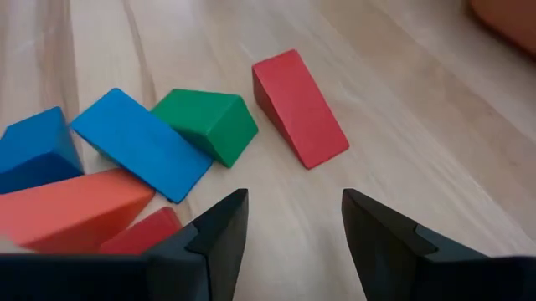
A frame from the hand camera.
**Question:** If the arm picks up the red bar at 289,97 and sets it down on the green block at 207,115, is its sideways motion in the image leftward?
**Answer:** Yes

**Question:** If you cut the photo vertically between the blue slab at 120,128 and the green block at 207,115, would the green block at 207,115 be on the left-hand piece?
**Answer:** No

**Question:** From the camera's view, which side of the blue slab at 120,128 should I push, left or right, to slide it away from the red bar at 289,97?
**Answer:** Right

